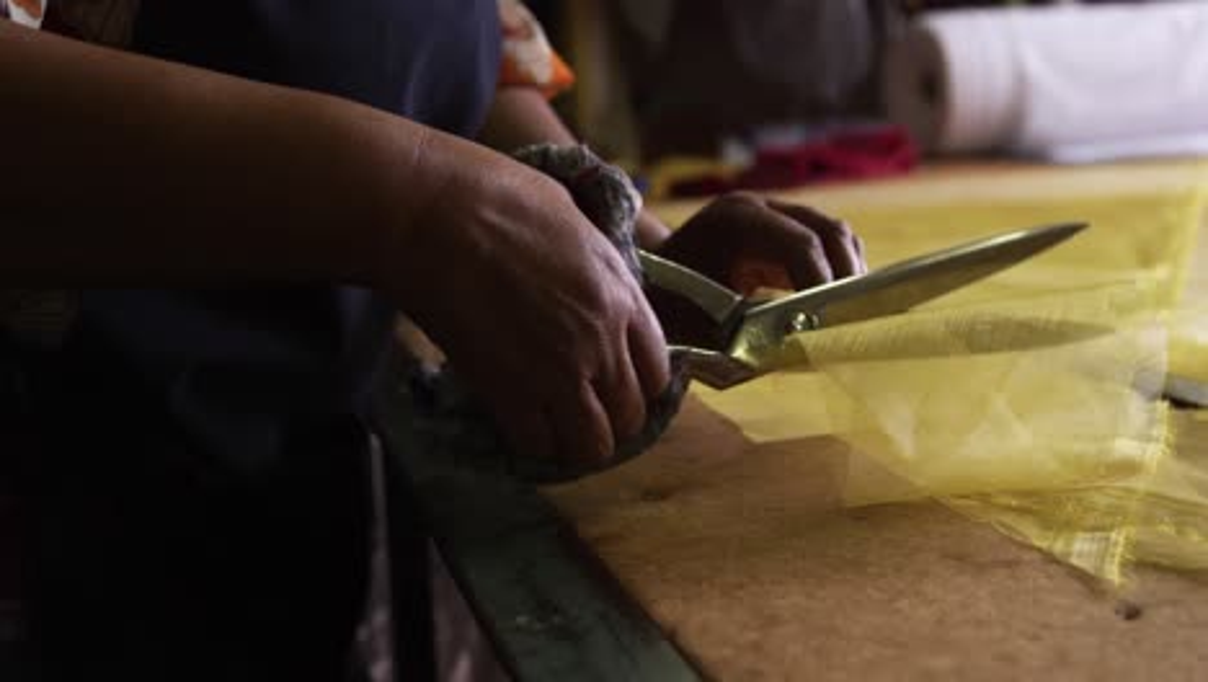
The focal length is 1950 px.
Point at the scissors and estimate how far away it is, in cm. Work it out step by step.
Pixel: (829, 300)
Edges: (669, 347), (1082, 228)
Span in the image = sqrt((1082 - 669)^2 + (347 - 228)^2) = 430 px
True span ≈ 18.0 cm
Distance = focal length * true span / span in the image = 1950 * 18.0 / 430 = 81.6 cm
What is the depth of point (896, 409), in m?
0.763
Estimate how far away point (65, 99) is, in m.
0.664
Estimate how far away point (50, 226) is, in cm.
67.6
